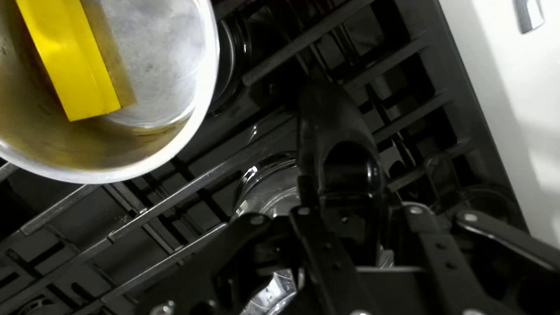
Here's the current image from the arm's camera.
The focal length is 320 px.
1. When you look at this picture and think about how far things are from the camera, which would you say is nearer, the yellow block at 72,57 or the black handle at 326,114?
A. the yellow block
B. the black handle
B
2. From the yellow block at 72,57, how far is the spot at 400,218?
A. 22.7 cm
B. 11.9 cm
A
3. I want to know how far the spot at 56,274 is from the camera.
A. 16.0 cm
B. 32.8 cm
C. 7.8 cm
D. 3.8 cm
B
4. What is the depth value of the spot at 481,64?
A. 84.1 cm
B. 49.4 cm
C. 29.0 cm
C
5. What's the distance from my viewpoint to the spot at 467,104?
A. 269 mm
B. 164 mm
A
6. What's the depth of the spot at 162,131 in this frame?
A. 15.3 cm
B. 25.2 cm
B
